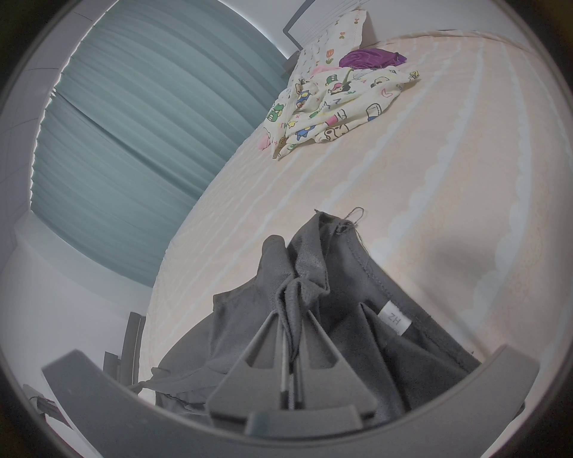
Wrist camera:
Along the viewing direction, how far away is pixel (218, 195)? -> 59.9 cm
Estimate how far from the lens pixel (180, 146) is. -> 114.6 cm
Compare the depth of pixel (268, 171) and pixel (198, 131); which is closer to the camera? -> Pixel (268, 171)
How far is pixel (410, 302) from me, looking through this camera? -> 7.5 cm
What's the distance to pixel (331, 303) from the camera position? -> 10.6 cm
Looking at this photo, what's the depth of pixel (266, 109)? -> 125.3 cm
